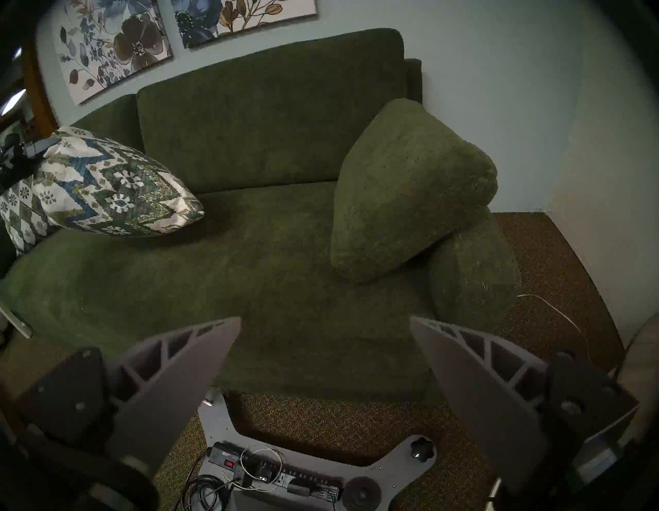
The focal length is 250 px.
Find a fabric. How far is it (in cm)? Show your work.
Pixel: (275, 116)
Edges: (265, 49), (288, 183)
Apparent size = √((288 - 265)² + (183 - 49)²) = 136 px
Physical size ≈ 43.9 cm
Depth = focal length · physical size / apparent size = 250 · 43.9 / 136 = 80.7 cm
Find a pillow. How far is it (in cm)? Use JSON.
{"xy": [413, 181], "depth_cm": 33.8}
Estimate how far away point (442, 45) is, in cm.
86.3
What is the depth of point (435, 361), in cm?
9.0
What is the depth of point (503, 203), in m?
1.32
